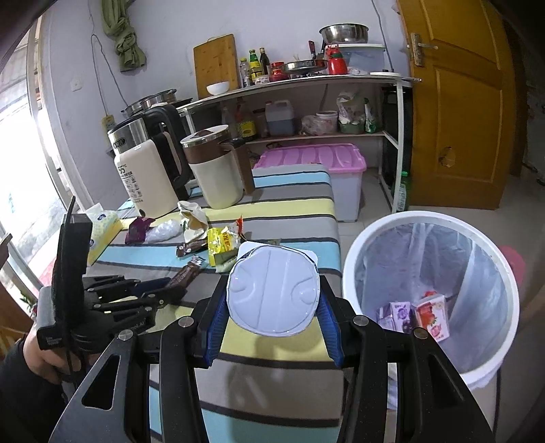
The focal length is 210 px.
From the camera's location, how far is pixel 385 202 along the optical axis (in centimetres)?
111.8

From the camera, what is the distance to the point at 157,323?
0.658ft

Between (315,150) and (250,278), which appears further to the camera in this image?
(315,150)

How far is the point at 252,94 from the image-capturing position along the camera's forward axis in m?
1.104

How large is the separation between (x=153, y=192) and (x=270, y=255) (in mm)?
374

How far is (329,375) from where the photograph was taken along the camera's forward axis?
0.135 meters

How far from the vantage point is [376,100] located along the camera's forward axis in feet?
3.173

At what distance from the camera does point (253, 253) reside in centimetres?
10.7

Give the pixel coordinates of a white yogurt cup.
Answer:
[274,289]

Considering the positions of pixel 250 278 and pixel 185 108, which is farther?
pixel 185 108

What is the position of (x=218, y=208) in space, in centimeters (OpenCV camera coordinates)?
(-9.6, -3.8, 37.8)

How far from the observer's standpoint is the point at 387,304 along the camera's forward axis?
0.880ft

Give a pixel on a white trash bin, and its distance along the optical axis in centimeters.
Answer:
[355,272], 20.6 centimeters

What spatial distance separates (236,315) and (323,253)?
16.5 cm

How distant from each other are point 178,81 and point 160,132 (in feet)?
4.163

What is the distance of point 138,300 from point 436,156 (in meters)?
1.298

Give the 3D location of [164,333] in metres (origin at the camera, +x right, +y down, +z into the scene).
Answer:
(-0.041, 0.040, 0.066)

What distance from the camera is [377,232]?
24.9 cm

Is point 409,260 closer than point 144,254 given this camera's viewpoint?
Yes
